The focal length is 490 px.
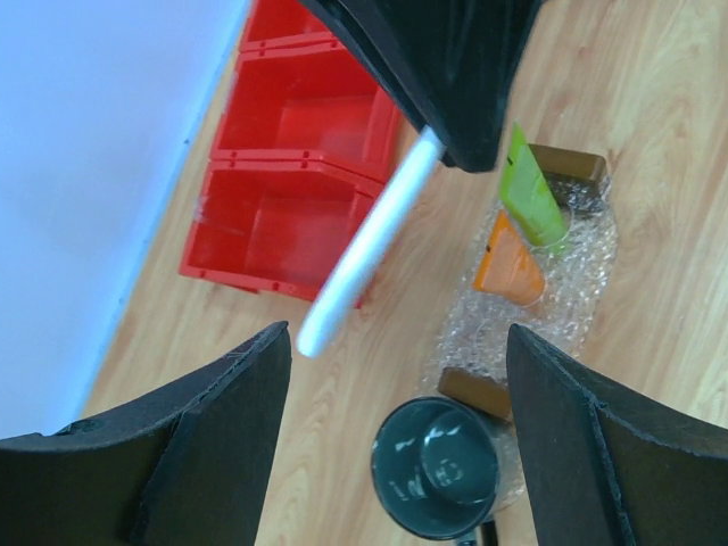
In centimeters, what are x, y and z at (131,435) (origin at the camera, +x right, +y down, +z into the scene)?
(-3.1, 2.2, 6.9)

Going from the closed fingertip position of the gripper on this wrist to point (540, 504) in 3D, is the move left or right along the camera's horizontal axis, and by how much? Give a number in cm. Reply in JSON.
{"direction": "right", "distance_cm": 3.0}

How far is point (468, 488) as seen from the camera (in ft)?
1.245

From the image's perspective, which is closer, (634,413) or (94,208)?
(634,413)

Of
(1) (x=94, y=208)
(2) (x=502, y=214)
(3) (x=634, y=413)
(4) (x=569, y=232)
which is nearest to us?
(3) (x=634, y=413)

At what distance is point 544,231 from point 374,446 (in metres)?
0.187

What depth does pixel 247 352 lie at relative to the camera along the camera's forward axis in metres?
0.119

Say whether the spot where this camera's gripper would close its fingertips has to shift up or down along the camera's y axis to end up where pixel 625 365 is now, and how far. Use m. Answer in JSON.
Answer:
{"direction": "down", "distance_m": 0.052}

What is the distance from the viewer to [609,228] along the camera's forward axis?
0.363 m

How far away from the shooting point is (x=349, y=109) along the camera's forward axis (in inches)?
21.14

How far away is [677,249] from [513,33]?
0.290 metres

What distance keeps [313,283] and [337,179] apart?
0.379 ft

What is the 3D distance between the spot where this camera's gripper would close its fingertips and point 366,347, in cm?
32.2

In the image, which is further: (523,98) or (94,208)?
(94,208)

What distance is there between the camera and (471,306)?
1.390 feet

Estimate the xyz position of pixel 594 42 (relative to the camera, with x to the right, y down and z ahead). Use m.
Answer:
(0.206, -0.207, 0.425)

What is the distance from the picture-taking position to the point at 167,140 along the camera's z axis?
66.3 cm

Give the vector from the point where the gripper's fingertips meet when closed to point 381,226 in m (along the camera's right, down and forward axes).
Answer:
(-0.004, -0.035, 0.020)

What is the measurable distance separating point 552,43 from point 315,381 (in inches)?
15.38

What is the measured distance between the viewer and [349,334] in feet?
1.567

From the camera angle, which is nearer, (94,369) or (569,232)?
(569,232)

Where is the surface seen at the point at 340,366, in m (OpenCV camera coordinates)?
(-0.022, 0.090, 0.474)

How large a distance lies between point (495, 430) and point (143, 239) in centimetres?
53.4

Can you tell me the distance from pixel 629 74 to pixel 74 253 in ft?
2.047

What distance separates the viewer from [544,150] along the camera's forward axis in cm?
33.9

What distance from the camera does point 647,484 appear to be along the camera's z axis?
0.063 metres

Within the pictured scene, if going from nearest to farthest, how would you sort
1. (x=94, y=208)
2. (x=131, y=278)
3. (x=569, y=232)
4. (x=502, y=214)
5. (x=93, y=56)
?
1. (x=502, y=214)
2. (x=569, y=232)
3. (x=93, y=56)
4. (x=94, y=208)
5. (x=131, y=278)
